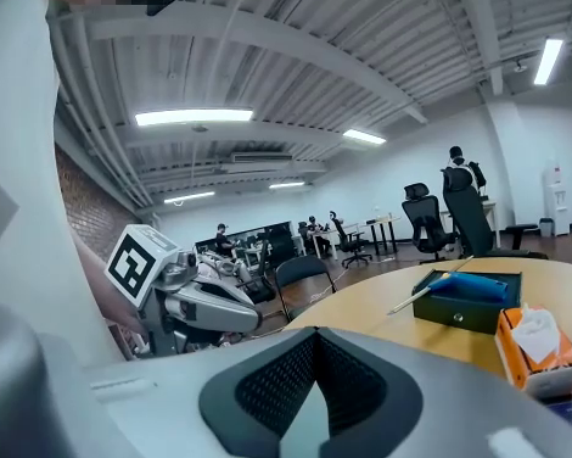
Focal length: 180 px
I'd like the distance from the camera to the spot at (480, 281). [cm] approximately 23.5 centimetres
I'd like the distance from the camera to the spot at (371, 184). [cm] approximately 408.8 centimetres
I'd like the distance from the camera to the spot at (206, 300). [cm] approximately 17.5 centimetres
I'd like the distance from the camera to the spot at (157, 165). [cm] approximately 356.2 centimetres
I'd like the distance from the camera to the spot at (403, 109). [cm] approximately 251.7 centimetres
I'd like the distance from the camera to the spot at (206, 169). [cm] approximately 415.7 centimetres
